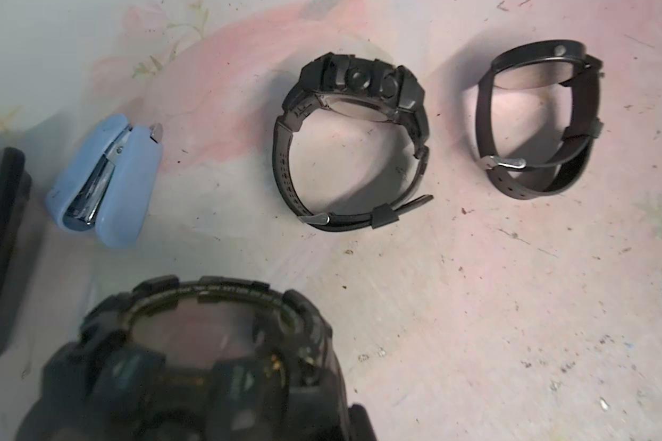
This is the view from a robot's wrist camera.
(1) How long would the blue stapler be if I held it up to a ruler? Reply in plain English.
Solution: It's about 56 mm long.
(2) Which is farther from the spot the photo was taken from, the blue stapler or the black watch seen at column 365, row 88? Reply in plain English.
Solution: The blue stapler lies farther out.
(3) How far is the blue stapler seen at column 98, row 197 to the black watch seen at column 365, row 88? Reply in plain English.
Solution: Approximately 138 mm.
